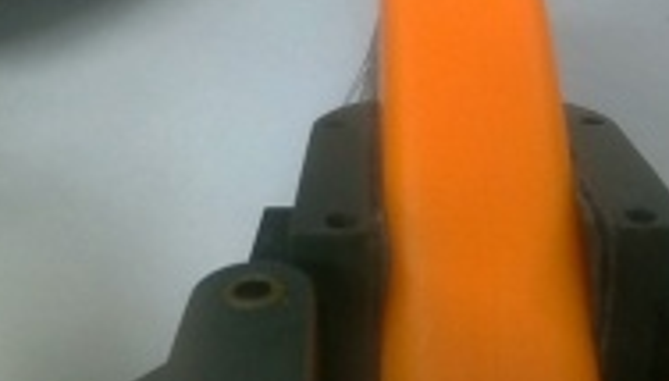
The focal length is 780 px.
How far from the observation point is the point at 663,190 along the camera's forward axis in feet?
0.258

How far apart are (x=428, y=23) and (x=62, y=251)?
0.438ft

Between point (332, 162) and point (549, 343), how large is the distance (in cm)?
3.2

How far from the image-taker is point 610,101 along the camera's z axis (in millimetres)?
159

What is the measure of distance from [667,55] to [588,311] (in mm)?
103

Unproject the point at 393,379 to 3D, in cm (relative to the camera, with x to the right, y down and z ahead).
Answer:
(0.6, 1.8, 7.6)

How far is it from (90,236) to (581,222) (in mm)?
139

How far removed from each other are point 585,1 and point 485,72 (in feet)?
0.346

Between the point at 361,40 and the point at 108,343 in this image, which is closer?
the point at 108,343

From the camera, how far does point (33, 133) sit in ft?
0.719

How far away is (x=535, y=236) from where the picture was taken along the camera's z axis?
7.9 centimetres

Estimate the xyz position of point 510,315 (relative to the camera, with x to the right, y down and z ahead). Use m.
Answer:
(0.017, 0.012, 0.075)

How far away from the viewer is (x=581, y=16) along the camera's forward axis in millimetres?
174

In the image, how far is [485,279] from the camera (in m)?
0.077

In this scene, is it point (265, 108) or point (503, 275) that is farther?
point (265, 108)

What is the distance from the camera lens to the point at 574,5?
0.578ft

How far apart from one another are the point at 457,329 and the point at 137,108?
15.4 cm

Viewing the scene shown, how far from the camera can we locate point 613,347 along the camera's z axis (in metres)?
0.077

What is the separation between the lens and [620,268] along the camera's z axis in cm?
7.4

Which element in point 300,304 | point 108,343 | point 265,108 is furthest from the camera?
point 265,108

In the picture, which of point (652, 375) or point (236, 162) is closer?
point (652, 375)

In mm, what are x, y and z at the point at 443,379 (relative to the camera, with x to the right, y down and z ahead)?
(10, 17, 73)

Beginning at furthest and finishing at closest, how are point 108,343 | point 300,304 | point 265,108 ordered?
1. point 265,108
2. point 108,343
3. point 300,304
